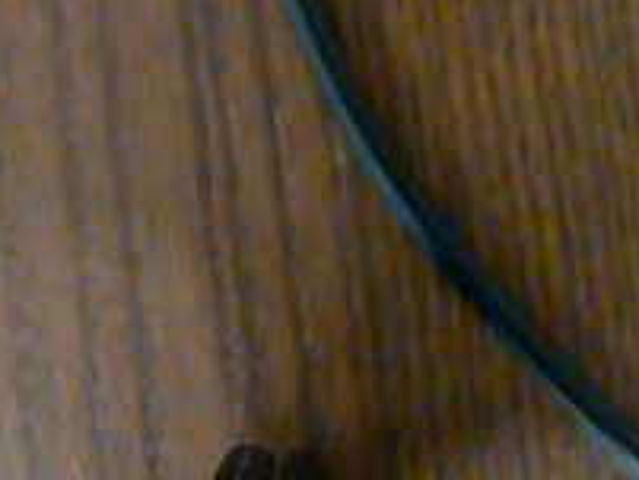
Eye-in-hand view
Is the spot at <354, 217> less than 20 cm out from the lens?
Yes.

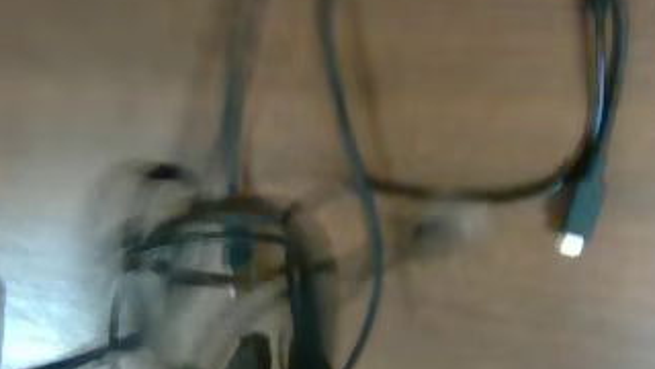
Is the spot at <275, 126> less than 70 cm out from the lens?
Yes.

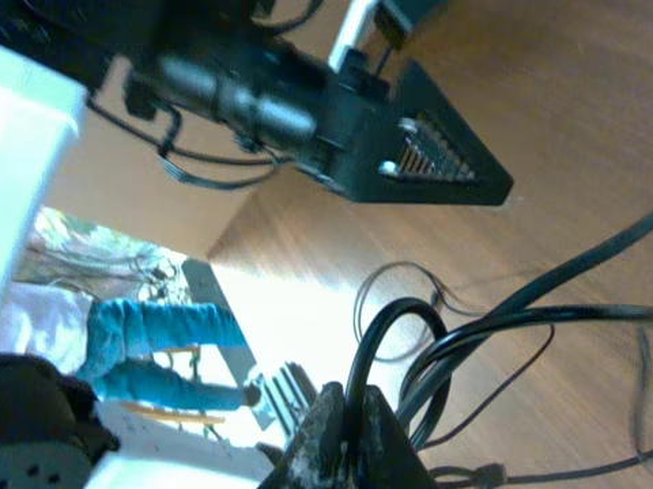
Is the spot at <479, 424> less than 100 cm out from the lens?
Yes.

